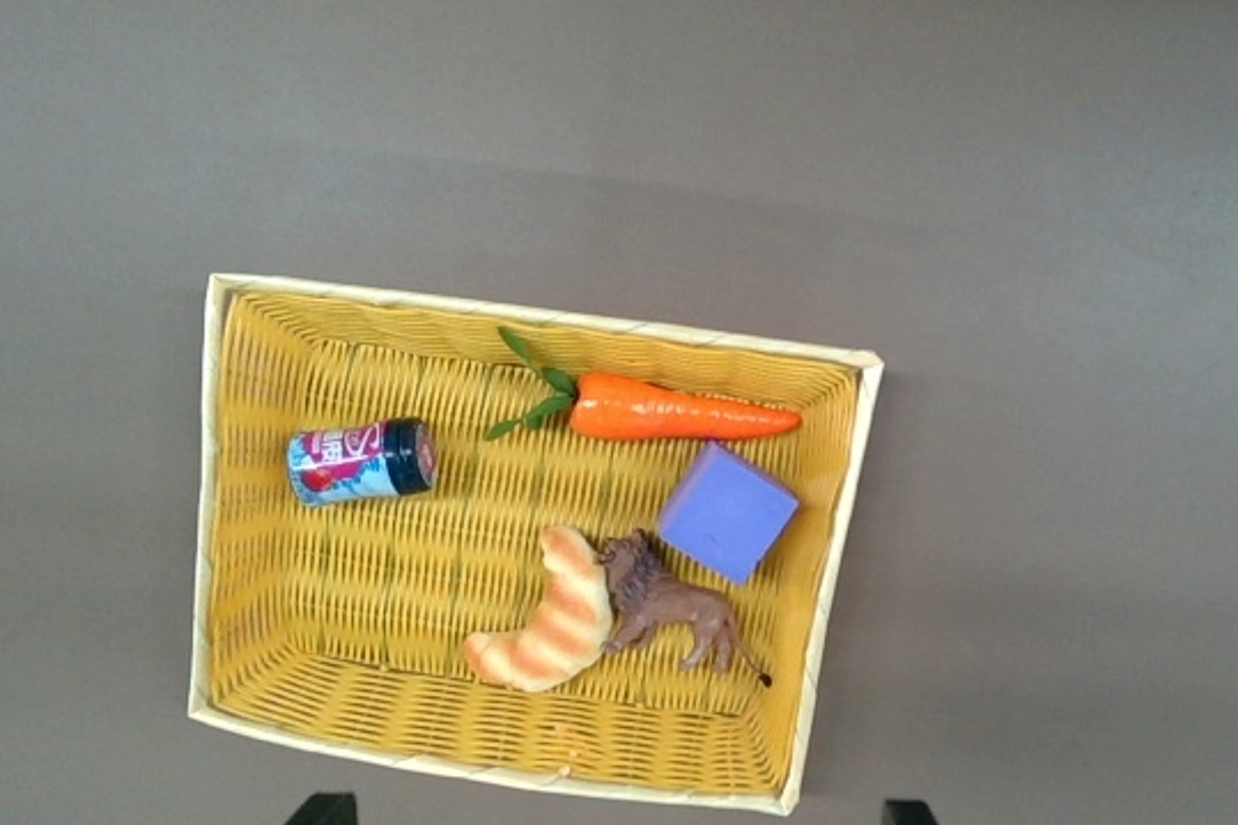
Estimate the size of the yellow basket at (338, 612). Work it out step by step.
Real size: about 38.3 cm
Edges: (199, 507), (833, 586)
Size in pixels = sqrt((833 - 199)^2 + (586 - 507)^2) = 639 px
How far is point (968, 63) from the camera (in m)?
0.542
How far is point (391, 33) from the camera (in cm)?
54.5
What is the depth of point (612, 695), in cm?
60.7
